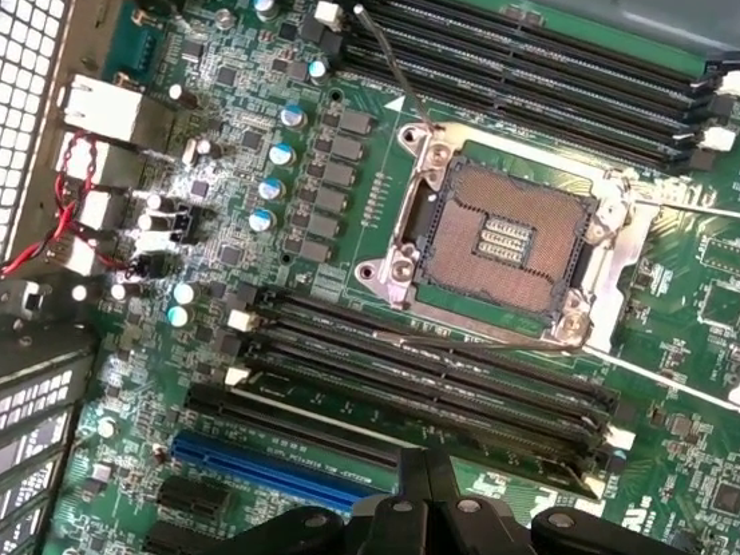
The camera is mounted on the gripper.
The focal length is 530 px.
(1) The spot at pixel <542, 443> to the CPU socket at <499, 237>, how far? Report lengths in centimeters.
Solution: Just about 8.4 cm.
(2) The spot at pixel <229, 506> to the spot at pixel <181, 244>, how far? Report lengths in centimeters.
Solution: Just about 11.0 cm.
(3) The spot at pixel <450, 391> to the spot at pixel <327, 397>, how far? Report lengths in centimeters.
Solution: Just about 5.0 cm.
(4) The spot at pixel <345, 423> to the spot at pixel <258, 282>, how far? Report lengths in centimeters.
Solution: Just about 6.7 cm.
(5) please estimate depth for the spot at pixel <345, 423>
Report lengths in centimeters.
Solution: Roughly 18.2 cm.
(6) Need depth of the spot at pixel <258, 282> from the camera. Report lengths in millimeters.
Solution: Roughly 212 mm from the viewpoint.
